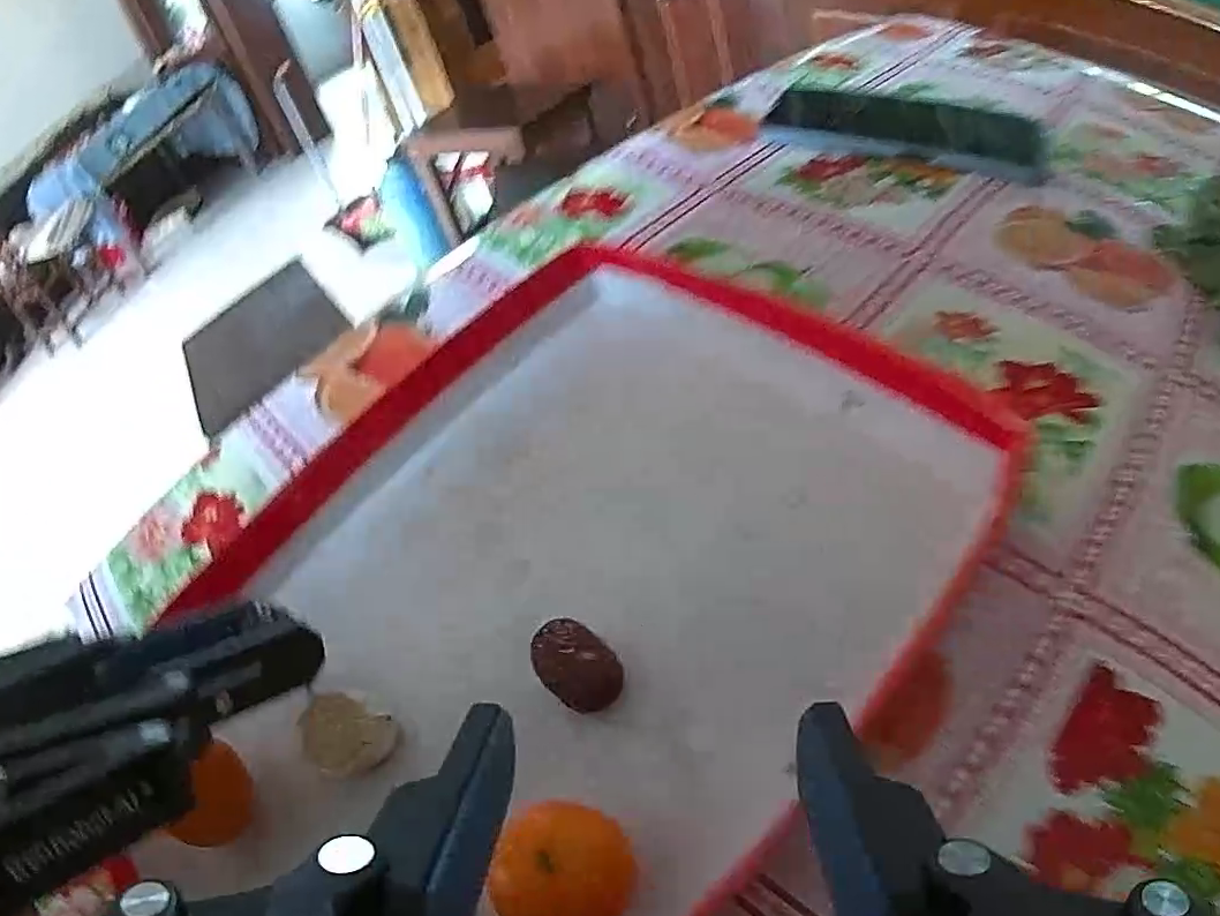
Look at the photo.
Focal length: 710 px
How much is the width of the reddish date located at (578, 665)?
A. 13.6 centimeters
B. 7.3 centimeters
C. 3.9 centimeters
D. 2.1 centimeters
D
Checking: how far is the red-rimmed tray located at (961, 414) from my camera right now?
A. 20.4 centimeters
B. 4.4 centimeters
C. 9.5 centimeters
A
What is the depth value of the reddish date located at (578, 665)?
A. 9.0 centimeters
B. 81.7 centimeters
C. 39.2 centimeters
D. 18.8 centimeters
D
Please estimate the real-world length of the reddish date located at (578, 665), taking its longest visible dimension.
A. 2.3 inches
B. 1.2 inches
B
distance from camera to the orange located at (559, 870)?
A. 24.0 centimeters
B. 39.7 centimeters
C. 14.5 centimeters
C
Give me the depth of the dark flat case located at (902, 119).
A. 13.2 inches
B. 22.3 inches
A
